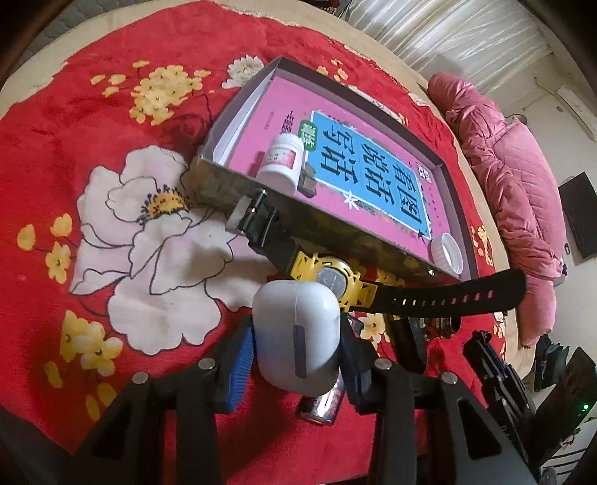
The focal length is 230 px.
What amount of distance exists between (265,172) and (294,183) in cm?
1.9

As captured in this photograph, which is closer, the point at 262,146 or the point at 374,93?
the point at 262,146

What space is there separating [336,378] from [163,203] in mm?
133

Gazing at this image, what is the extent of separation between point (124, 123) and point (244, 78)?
0.14m

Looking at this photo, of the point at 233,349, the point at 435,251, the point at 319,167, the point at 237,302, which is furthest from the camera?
the point at 435,251

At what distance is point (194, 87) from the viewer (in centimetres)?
16.0

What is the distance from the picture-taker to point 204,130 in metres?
0.15

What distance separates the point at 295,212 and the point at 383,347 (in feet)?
0.41

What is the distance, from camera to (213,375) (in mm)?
73

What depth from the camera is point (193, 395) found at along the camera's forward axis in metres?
0.06

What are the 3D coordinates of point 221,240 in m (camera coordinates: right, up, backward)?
(-0.045, 0.012, -0.132)

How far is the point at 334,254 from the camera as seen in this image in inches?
6.68

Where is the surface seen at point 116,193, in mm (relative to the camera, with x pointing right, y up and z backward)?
(-106, 40, -100)

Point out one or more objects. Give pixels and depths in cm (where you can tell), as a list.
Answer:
- white pill bottle (282, 162): 13.2 cm
- white lid (447, 254)
- dark shallow box (298, 220): 13.9 cm
- white earbud case (298, 335): 9.4 cm

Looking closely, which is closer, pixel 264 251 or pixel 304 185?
pixel 264 251

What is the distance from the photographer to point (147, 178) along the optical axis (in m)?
0.11

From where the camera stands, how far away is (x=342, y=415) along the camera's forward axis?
12.7 cm

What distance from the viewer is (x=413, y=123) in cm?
38.9
